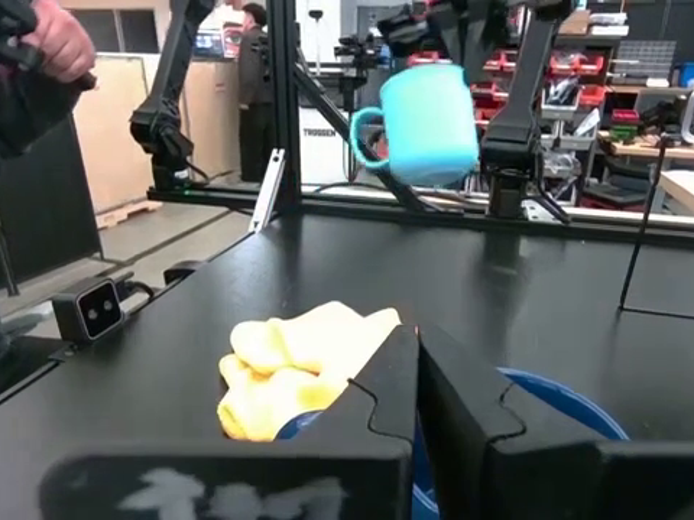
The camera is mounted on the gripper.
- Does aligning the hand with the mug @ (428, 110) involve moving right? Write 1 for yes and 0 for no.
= 1
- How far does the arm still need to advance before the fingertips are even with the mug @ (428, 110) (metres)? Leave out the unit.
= 0.343
